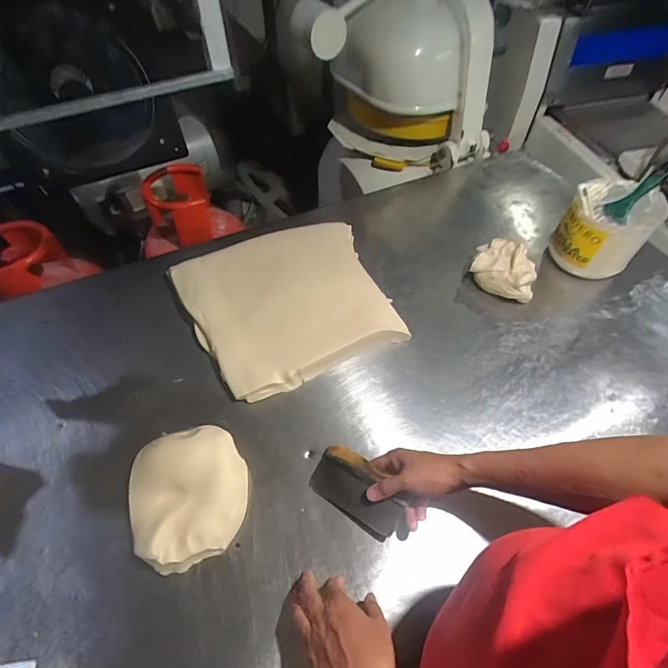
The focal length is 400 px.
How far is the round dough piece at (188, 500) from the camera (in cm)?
58.0
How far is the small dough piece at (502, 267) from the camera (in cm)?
84.6
